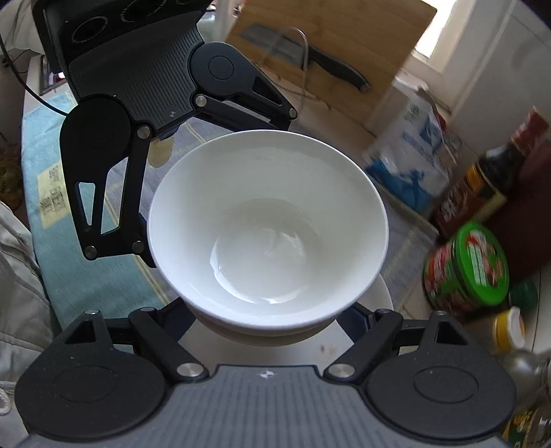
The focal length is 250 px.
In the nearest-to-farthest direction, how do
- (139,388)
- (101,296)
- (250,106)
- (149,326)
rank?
(139,388) < (149,326) < (250,106) < (101,296)

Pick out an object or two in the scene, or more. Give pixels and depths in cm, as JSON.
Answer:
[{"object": "knife", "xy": [332, 64], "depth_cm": 31.9}, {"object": "top bowl", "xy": [269, 221], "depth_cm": 13.9}, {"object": "wooden cutting board", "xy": [367, 43], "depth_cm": 28.6}, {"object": "teal cloth", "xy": [59, 193], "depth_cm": 24.6}]

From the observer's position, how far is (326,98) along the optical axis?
0.360 m

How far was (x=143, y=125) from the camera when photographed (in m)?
0.114

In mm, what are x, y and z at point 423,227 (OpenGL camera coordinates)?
(219, 7, -303)

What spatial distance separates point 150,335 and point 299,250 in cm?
8.9

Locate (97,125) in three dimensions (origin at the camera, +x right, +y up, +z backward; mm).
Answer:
(-85, 55, -101)

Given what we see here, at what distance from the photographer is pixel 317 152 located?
0.122 metres

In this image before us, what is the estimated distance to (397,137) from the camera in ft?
1.055

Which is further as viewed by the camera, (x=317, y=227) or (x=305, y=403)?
(x=317, y=227)

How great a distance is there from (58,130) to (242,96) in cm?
38.7

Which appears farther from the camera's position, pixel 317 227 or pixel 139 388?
pixel 317 227

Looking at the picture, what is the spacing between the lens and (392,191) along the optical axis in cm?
32.6

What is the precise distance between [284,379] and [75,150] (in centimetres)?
13.6

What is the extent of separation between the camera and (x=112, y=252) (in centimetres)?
12.9

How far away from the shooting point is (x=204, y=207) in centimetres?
12.3

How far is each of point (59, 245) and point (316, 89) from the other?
0.426m

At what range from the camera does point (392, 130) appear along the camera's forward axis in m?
0.332
